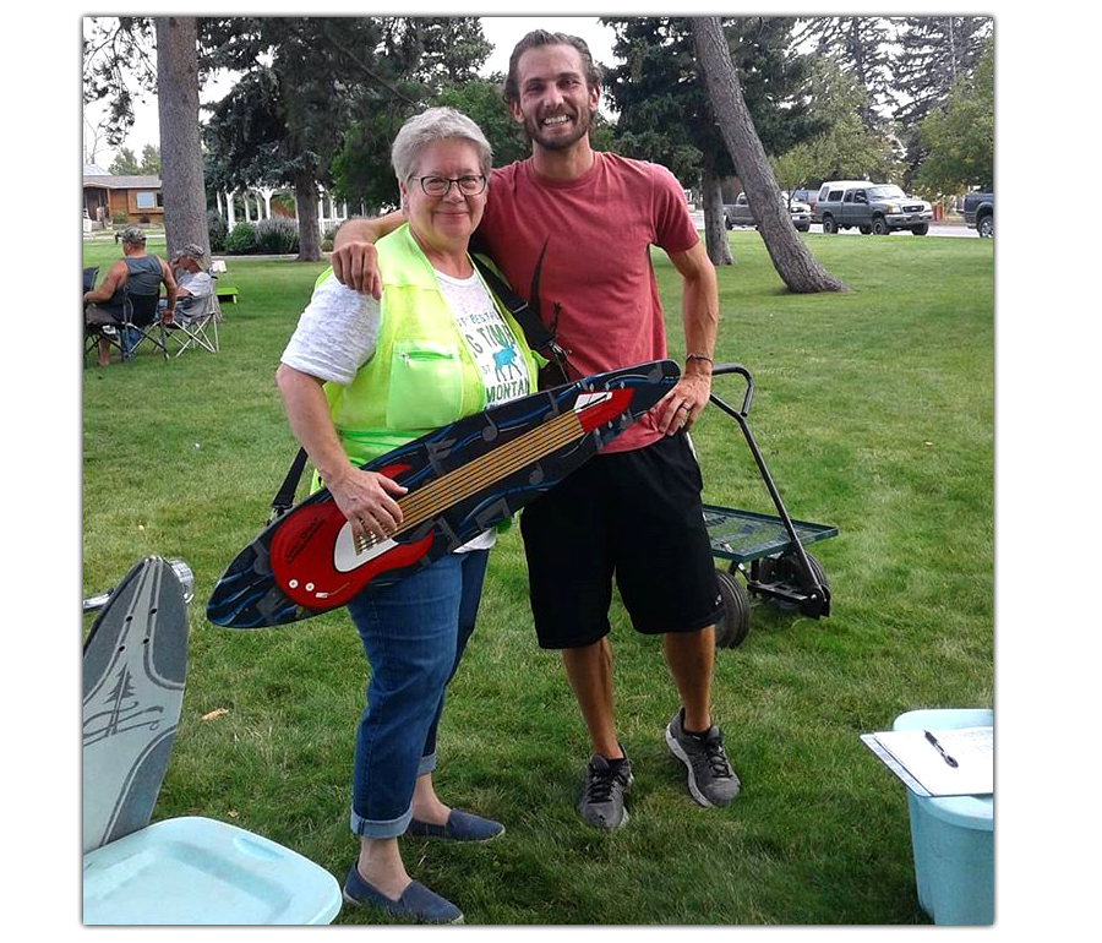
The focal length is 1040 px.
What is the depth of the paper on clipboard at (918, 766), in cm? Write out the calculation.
Edge pixels: (859, 738), (993, 731)
Physical size across the view ~ 24.6 cm
Size in pixels = sqrt((993 - 859)**2 + (738 - 731)**2) = 134 px
Distance from the camera = focal length * physical size / size in pixels = 1040 * 24.6 / 134 = 190.9 cm
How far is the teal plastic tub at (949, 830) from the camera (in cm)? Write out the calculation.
Edge pixels: (942, 708), (945, 925)
Physical size across the view ~ 39.6 cm
Size in pixels = sqrt((945 - 942)**2 + (925 - 708)**2) = 217 px
Distance from the camera = focal length * physical size / size in pixels = 1040 * 39.6 / 217 = 189.8 cm
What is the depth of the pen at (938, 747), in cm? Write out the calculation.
Edge pixels: (923, 731), (956, 768)
Physical size across the view ~ 9.3 cm
Size in pixels = sqrt((956 - 923)**2 + (768 - 731)**2) = 50 px
Distance from the camera = focal length * physical size / size in pixels = 1040 * 9.3 / 50 = 193.4 cm
